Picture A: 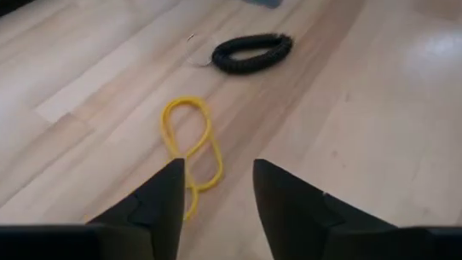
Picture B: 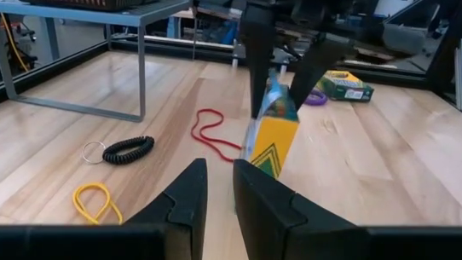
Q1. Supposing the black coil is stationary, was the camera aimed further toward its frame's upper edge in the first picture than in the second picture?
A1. no

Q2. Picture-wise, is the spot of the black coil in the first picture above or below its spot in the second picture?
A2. above

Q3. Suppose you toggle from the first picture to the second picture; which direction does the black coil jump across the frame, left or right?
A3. left

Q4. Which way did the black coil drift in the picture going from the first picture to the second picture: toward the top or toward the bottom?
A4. toward the bottom

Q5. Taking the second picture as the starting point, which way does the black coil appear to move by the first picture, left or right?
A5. right

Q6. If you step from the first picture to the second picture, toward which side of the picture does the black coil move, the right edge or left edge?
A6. left edge

